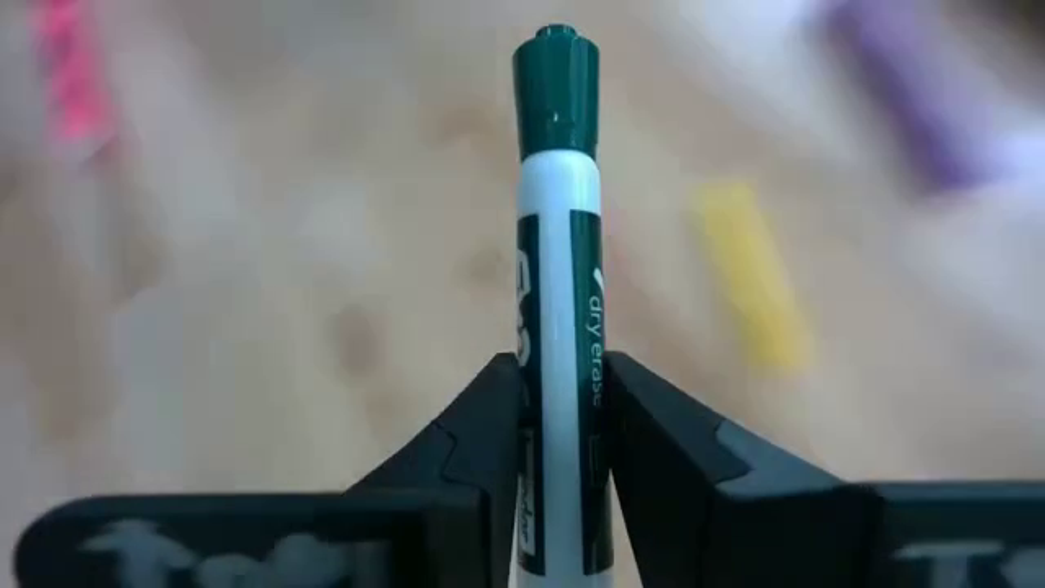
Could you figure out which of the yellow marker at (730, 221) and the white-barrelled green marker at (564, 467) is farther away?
The yellow marker
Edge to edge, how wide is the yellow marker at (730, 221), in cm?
2.6 cm
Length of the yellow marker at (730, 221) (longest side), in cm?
8.4 cm
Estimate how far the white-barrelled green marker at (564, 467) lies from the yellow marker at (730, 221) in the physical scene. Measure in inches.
6.7 in
